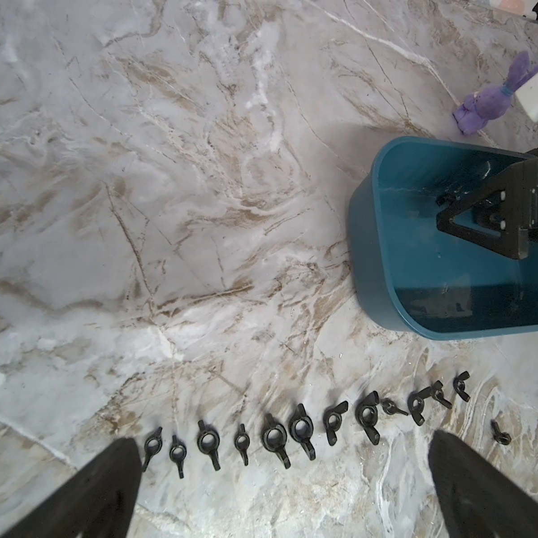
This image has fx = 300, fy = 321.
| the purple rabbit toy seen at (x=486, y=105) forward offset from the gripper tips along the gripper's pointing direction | 0.32 meters |
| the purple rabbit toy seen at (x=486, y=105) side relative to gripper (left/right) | Right |
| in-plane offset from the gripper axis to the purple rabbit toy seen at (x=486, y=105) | Right 0.22 meters, then up 0.10 meters |
